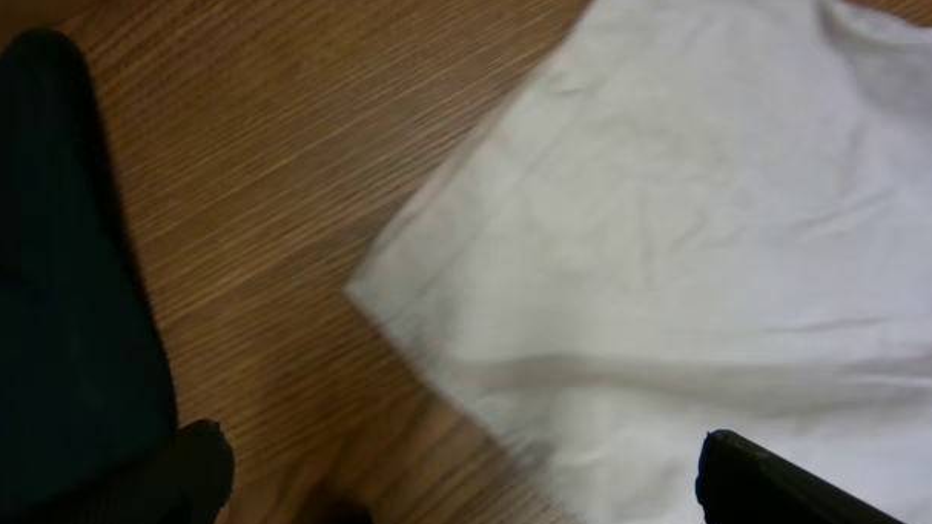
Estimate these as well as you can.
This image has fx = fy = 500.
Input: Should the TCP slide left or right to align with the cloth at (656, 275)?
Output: I'm going with right.
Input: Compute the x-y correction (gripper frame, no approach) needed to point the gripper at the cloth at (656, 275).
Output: It's 0.097 metres to the right and 0.040 metres down in the gripper's frame.
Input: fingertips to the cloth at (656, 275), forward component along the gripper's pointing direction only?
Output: 0.154 metres along the approach axis.
